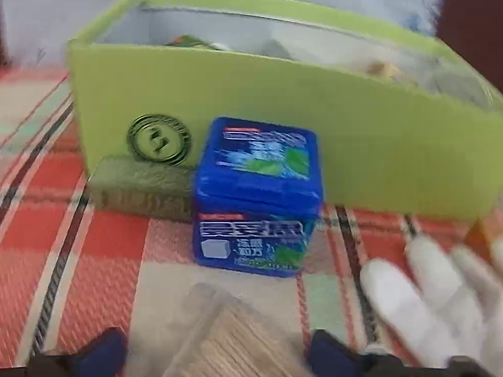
> How wide does the blue mint tin measure? (in cm)
5.3 centimetres
> From where the camera stands, is the blue mint tin or the small olive packet closer?
The blue mint tin
